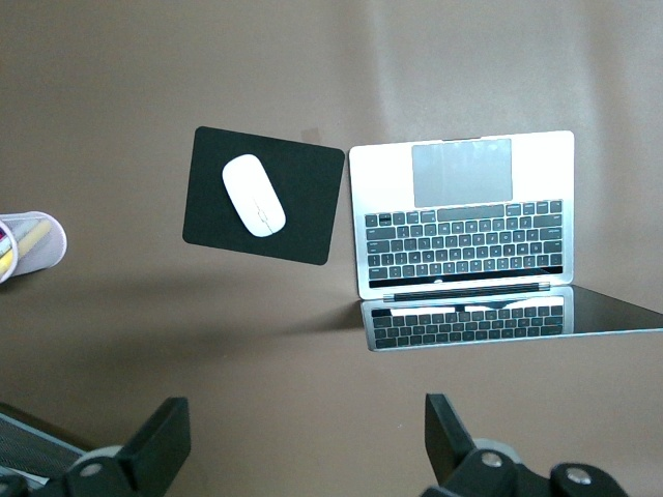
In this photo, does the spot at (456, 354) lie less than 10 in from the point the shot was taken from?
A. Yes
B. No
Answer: B
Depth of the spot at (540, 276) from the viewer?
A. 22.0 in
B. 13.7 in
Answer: A
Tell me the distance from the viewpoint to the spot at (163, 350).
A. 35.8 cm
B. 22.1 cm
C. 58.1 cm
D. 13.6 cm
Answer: C
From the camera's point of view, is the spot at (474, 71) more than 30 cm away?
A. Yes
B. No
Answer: A
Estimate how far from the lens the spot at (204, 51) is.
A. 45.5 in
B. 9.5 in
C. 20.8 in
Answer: C
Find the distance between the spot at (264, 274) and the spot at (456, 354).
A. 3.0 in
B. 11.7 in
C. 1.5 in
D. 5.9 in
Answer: B
